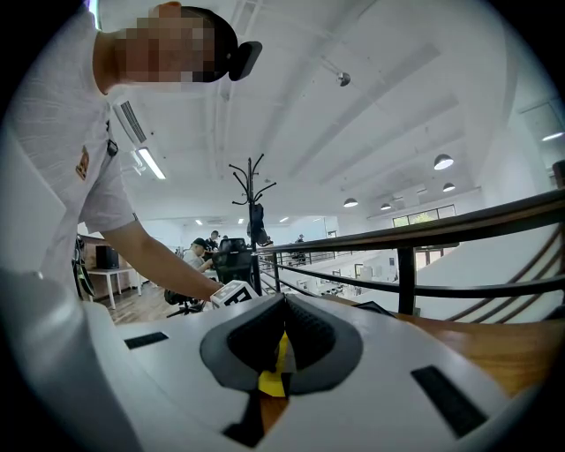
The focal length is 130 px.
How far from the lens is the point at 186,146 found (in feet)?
8.902

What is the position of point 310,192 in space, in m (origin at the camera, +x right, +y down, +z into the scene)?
(1.262, -1.524, 5.861)

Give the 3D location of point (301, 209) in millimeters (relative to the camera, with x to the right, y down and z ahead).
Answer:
(832, -737, 5754)

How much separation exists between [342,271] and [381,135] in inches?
248.00

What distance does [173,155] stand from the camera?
281.0 centimetres

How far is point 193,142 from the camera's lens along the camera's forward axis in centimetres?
266.1

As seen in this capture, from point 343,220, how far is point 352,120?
4831mm

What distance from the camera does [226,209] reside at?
15.096 ft

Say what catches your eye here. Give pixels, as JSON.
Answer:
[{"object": "black railing", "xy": [424, 238]}]

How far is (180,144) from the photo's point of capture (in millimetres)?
2562

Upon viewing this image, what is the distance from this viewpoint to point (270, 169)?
4603 millimetres

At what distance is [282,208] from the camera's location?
17.863 ft

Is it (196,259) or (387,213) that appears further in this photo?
(387,213)

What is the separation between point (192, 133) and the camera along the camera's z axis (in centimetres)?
240.4

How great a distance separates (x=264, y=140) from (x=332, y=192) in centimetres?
427.0

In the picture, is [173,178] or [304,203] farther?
[304,203]

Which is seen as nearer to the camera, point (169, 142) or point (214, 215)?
point (169, 142)

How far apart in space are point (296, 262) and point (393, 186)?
6.328 m
